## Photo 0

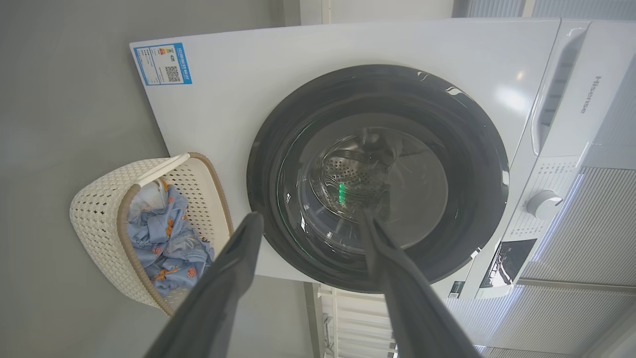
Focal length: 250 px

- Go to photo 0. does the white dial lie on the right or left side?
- Right.
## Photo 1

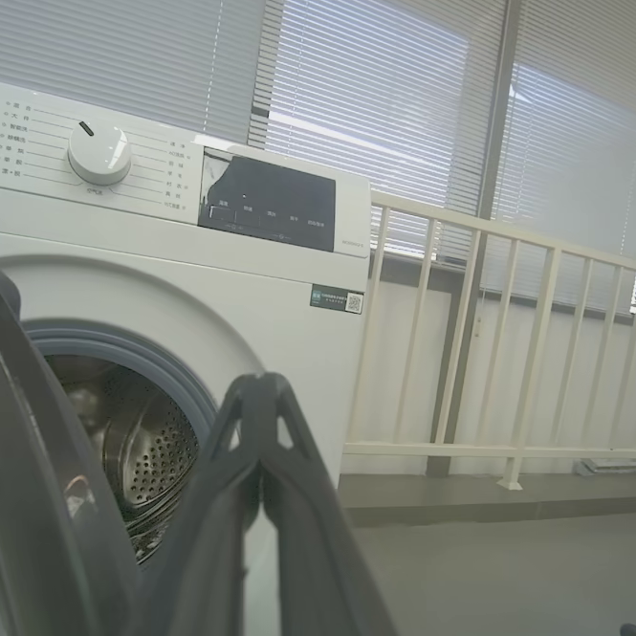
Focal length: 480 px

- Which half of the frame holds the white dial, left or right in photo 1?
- Left.
